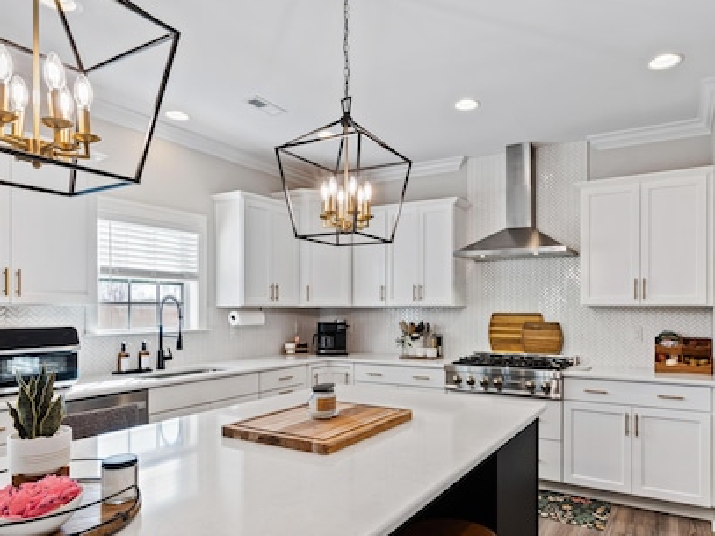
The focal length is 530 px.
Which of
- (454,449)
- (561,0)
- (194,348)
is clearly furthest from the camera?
(194,348)

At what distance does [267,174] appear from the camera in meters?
5.29

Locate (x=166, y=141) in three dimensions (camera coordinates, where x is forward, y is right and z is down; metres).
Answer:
(4.33, -1.45, -0.96)

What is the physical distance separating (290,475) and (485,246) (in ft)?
10.3

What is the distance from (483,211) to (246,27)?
8.88ft

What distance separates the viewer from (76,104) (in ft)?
4.54

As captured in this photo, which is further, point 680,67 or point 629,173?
point 629,173

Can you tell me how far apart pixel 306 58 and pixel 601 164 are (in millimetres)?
2537

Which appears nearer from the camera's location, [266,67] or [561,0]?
[561,0]

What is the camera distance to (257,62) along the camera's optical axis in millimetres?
3150

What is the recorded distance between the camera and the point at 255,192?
16.9 ft

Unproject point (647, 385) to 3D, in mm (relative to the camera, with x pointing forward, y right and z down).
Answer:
(3322, 1937, 785)

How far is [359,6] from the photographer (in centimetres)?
253

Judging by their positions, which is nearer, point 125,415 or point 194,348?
point 125,415

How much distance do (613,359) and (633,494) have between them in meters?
1.06

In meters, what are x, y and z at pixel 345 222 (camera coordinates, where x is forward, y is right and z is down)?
(2.21, -0.04, -0.18)

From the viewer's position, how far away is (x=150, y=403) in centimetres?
343

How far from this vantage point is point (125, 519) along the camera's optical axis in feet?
3.92

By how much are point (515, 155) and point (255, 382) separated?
2.84 m

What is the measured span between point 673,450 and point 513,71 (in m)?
2.61

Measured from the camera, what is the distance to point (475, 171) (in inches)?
192

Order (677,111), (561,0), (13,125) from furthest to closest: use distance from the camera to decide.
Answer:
(677,111)
(561,0)
(13,125)

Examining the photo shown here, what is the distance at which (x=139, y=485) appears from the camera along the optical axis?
4.74ft
